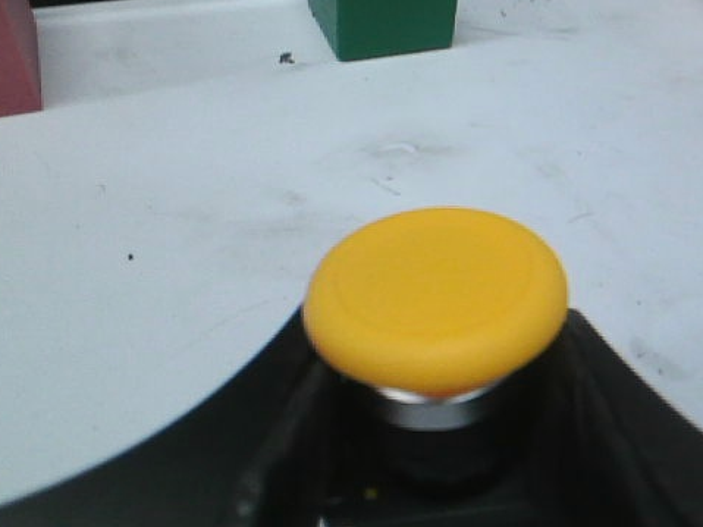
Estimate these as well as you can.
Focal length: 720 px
Input: How far does the yellow cap seen at [433, 303] lie from the point of view of this shot? [inches]
Output: 4 inches
Input: Can the hand, opened 0.85 inches, get around the yellow cap seen at [433, 303]?
Output: no
